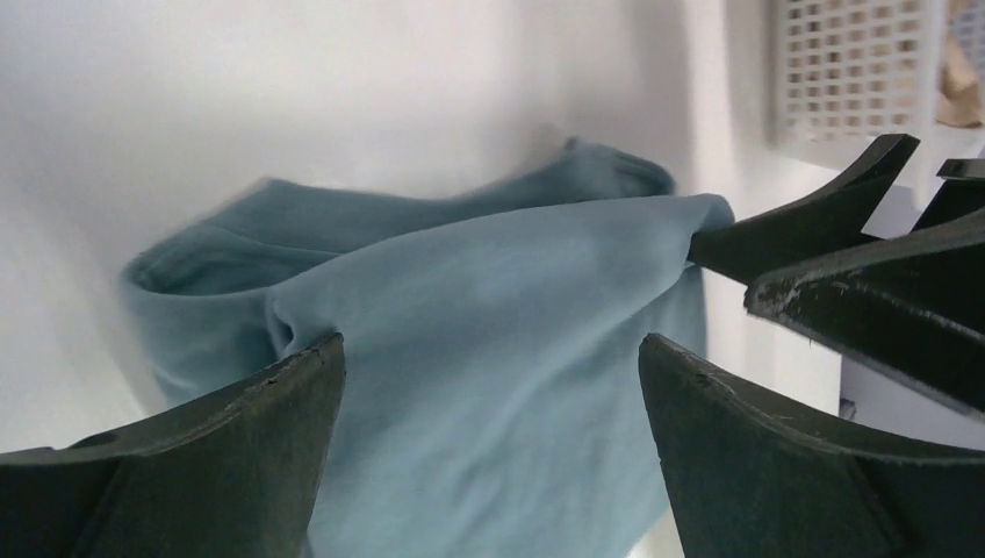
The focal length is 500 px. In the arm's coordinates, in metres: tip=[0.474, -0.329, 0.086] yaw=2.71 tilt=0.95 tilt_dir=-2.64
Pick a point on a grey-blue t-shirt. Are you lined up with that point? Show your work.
Grey-blue t-shirt: pixel (465, 349)
Where the gripper would land if lowered vertically: (421, 320)
Gap right in the picture ≈ 0.018 m
Gap up in the picture ≈ -0.014 m
Picture right, in the arm's axes = (cos(yaw), sin(yaw)) = (cos(2.71), sin(2.71)) = (-0.908, 0.418)
Picture up, in the arm's axes = (-sin(yaw), cos(yaw)) = (-0.418, -0.908)
Move = gap right · picture right + gap up · picture up = 0.018 · (-0.908, 0.418) + (-0.014) · (-0.418, -0.908) = (-0.010, 0.020) m
Target = tip + move = (0.474, -0.329) + (-0.010, 0.020) = (0.464, -0.309) m
Length of the move = √((-0.010)² + 0.020²) = 0.022 m
Lined up (within 0.02 m)? 0.022 ≥ 0.02, so no
